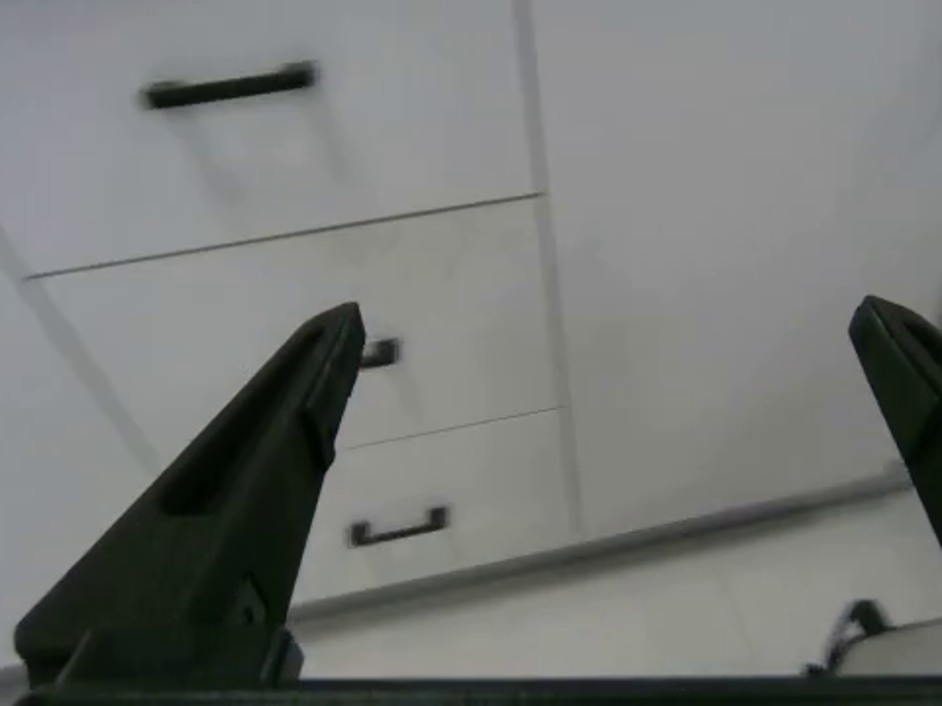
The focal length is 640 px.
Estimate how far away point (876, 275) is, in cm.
61.3
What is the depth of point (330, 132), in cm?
43.9
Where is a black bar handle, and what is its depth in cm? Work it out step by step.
Location: (169, 95)
Opposite edges: (144, 98), (319, 73)
Apparent size = √((319 - 144)² + (98 - 73)²) = 177 px
True size ≈ 10.5 cm
Distance = focal length × true size / apparent size = 640 × 10.5 / 177 = 38.0 cm
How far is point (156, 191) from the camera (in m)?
0.440
